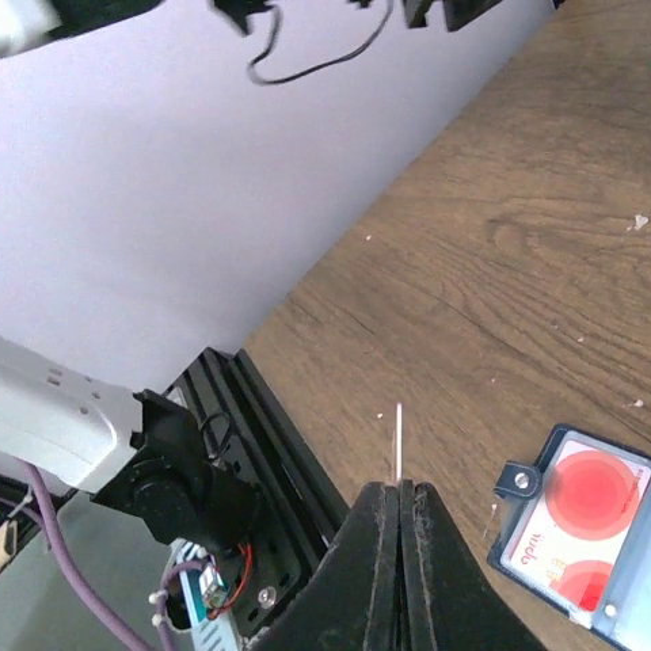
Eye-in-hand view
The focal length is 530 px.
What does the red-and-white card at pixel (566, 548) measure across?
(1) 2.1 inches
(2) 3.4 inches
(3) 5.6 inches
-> 1
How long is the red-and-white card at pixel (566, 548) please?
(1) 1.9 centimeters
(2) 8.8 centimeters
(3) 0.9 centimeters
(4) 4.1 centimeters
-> 2
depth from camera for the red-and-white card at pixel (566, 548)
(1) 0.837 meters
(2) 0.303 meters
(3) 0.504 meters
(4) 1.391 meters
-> 2
